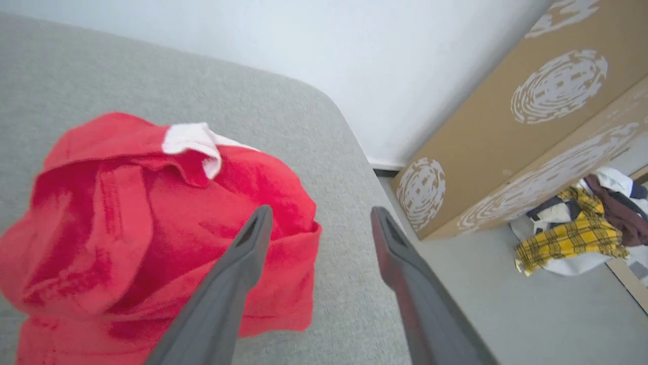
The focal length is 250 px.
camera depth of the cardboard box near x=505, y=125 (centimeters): 57.0
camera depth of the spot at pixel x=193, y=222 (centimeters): 13.7
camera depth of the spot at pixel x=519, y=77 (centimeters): 54.1
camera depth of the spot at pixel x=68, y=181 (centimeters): 11.5
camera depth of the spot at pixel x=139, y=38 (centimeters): 42.3
